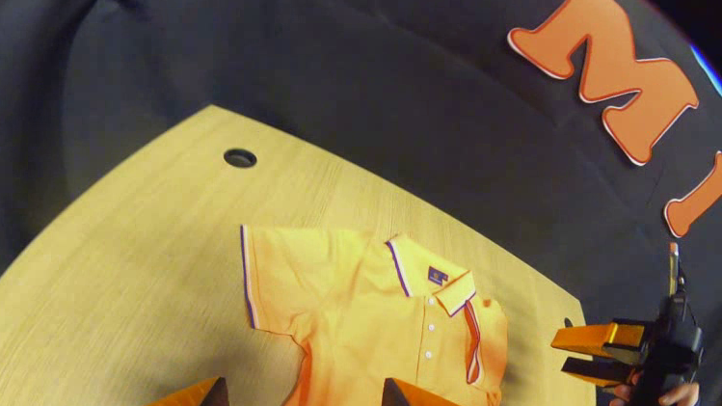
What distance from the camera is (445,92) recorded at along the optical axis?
465 mm

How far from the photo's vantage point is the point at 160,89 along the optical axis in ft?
1.537

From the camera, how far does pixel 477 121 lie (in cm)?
49.1

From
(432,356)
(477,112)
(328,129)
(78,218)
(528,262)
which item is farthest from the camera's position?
(528,262)

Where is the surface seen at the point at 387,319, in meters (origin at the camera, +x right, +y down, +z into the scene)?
(0.038, 0.164, 0.361)

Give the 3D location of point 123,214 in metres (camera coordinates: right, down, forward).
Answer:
(-0.273, 0.003, 0.283)

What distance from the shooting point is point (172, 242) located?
29.4 centimetres

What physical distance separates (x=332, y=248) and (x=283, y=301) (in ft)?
0.408

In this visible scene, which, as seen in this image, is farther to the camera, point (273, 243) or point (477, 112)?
point (477, 112)

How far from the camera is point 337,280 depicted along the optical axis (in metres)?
0.373

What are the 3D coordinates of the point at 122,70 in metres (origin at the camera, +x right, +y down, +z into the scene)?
(-0.413, -0.312, 0.399)

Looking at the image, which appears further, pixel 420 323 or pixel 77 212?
pixel 420 323

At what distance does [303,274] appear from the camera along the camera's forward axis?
355 mm

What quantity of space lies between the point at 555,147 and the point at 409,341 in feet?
1.497

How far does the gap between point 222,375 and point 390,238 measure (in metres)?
0.350

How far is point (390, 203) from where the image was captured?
22.95 inches

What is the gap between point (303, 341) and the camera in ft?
0.916

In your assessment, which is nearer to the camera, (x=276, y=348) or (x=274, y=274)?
(x=276, y=348)

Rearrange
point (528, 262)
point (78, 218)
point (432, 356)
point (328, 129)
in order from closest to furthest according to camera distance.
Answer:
point (78, 218) → point (432, 356) → point (328, 129) → point (528, 262)

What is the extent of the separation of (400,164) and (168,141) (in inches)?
16.76

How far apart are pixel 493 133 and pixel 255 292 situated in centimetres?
47.4

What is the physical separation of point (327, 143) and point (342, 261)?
0.299 metres

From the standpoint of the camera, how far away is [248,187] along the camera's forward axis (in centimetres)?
43.2
